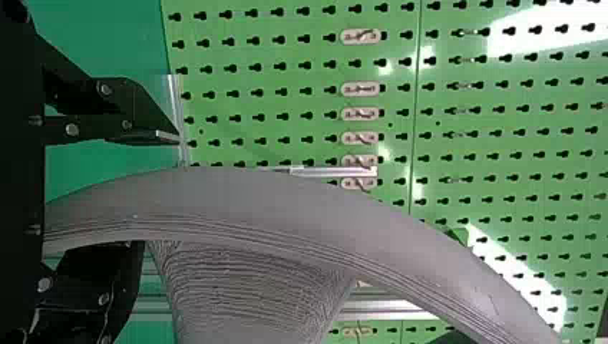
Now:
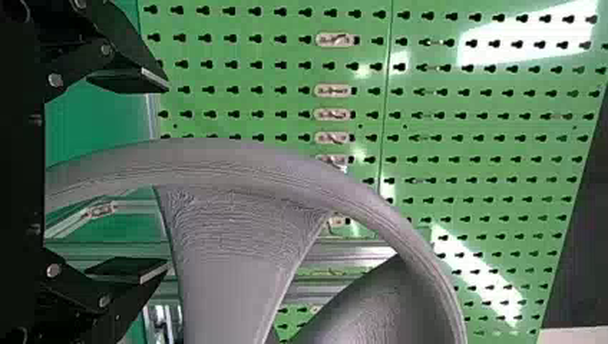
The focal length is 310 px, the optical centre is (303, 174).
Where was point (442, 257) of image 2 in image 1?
[482, 259]
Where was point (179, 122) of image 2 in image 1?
[205, 127]
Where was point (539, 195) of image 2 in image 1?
[591, 192]
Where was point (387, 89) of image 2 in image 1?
[418, 85]
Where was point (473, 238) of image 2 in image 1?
[516, 240]
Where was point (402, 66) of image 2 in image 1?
[433, 60]
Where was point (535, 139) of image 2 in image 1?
[585, 131]
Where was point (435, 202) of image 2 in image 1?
[472, 202]
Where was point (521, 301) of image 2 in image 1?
[572, 308]
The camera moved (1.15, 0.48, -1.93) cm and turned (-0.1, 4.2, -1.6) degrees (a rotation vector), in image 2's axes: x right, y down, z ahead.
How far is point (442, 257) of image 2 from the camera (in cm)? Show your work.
Same point in image 1: (482, 259)
Lens distortion: small
With the camera's turn undone = (482, 259) rotated by (0.1, -4.2, 1.6) degrees = (451, 260)
Disparity in x = 451 − 442 = 9 px, too small to triangulate
Depth by eye ≈ 78.4 cm
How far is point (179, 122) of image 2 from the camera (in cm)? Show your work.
Same point in image 1: (205, 127)
Lens distortion: small
With the camera's turn undone = (205, 127) rotated by (0.1, -4.2, 1.6) degrees = (181, 122)
Disparity in x = 181 − 179 = 2 px, too small to triangulate
Depth by eye ≈ 65.1 cm
